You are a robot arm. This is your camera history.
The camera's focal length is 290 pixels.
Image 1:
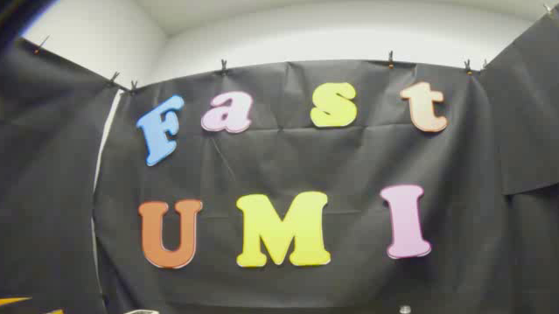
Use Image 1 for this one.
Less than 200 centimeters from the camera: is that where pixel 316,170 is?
Yes

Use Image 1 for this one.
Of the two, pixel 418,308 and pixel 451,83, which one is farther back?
Pixel 451,83

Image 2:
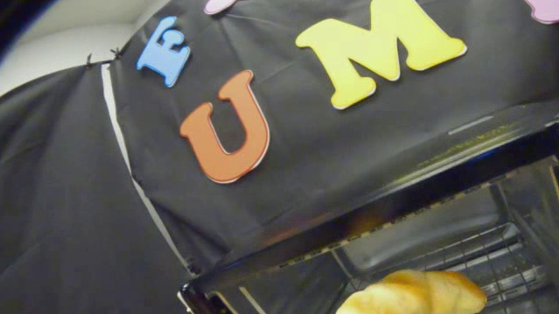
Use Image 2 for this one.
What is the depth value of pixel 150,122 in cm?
99.6 centimeters

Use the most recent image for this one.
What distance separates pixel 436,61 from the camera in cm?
51.5 centimeters

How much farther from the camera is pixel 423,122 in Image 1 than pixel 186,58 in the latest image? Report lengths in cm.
20.8 centimeters

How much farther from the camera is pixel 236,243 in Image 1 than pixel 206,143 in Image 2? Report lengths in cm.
16.2 centimeters

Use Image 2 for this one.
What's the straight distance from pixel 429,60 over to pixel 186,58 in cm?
77.4 centimeters

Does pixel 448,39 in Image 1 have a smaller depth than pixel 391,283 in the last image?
No

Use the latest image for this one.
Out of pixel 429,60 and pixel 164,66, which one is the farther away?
Pixel 164,66

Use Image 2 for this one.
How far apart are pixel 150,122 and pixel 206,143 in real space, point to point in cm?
34.6 centimeters

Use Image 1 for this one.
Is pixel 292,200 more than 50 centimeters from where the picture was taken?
Yes

